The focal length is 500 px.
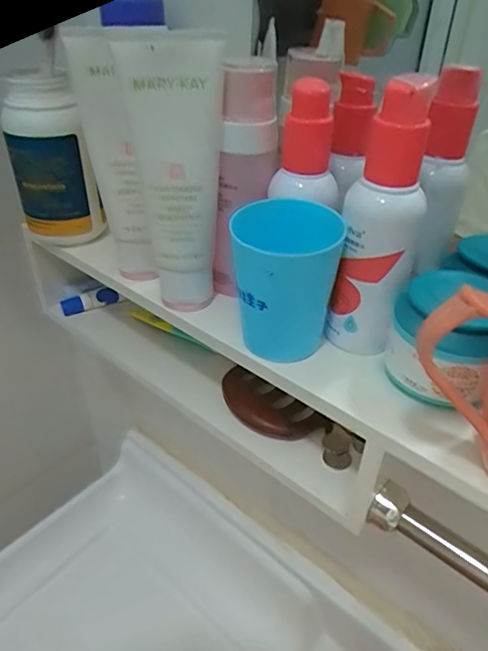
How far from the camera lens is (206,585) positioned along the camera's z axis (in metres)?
0.593

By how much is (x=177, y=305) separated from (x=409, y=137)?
0.586 ft

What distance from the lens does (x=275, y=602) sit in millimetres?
554

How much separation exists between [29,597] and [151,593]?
0.463 ft

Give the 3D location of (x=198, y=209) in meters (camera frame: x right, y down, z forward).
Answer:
(-0.028, -0.072, 0.308)

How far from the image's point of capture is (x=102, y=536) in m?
0.639

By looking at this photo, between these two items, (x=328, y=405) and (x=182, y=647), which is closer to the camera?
(x=328, y=405)

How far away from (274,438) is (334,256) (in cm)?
15.7

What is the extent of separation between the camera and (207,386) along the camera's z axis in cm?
39.8

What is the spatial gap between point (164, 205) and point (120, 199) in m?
0.061

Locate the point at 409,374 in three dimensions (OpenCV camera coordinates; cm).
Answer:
(9.1, 2.7, 27.3)

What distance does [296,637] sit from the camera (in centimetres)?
53.5

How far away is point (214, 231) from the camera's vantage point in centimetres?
32.7

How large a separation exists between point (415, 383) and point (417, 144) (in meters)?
0.124

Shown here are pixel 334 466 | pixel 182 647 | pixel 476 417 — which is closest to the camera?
pixel 476 417

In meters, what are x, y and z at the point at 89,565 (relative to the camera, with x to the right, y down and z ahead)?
(-0.192, 0.298, 0.619)

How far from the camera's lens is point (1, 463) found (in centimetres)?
72.7

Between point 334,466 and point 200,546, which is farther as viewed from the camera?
point 200,546

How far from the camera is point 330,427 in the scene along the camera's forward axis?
0.378 m

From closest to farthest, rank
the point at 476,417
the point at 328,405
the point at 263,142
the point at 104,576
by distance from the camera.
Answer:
1. the point at 476,417
2. the point at 328,405
3. the point at 263,142
4. the point at 104,576

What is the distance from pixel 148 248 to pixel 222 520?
0.391 m

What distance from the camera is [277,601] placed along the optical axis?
553 mm

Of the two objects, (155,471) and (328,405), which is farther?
(155,471)
